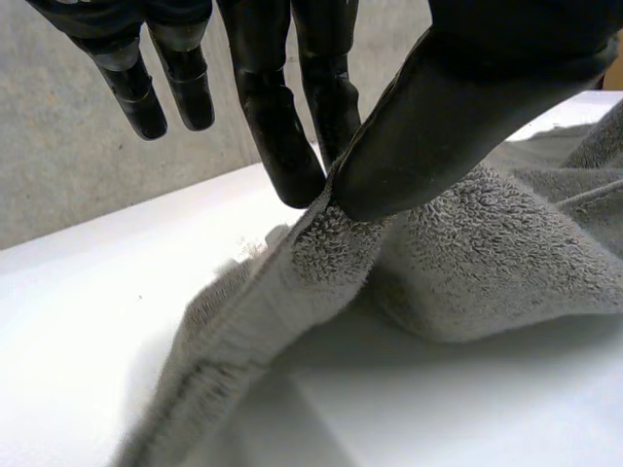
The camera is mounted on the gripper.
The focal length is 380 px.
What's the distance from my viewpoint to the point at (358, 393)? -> about 23cm
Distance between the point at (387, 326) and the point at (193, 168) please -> about 54cm
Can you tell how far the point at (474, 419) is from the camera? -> about 20cm
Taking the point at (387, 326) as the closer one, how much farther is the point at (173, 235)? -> about 23cm
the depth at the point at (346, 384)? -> about 24cm
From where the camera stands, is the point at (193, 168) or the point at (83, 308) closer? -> the point at (83, 308)
